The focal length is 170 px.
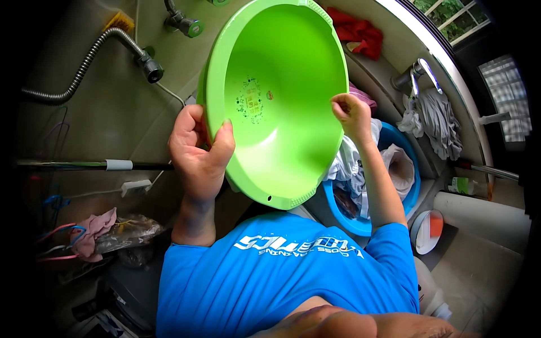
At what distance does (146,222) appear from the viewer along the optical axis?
0.573 meters

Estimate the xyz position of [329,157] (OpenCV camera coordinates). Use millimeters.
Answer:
(137, -42, 400)

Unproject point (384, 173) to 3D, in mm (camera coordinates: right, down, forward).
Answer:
(224, -2, 296)

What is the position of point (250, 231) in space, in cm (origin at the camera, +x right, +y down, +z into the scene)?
(-3.8, 9.7, 28.1)

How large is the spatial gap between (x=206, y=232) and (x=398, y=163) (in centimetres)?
69.3

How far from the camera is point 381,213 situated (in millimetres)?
298

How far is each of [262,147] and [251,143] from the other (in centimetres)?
3.2

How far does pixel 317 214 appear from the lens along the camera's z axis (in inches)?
26.19

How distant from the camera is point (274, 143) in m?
0.431

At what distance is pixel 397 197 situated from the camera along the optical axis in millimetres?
288

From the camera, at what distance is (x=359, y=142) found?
302 millimetres

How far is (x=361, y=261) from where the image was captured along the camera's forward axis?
0.222 meters

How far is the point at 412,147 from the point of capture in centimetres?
46.4

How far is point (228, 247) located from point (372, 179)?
0.293 m

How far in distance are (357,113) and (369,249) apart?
0.873 feet

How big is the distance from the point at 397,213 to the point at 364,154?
0.142 metres

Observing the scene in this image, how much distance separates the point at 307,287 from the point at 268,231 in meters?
0.134

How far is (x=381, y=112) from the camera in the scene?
515 millimetres
